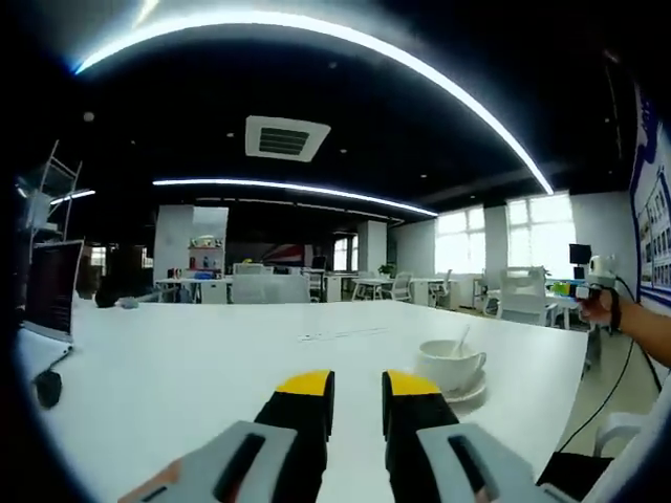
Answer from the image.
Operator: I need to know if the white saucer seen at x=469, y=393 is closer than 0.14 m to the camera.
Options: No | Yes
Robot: No
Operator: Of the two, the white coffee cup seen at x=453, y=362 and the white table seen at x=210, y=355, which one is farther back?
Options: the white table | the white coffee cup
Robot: the white table
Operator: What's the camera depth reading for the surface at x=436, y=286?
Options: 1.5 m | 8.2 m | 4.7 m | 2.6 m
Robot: 4.7 m
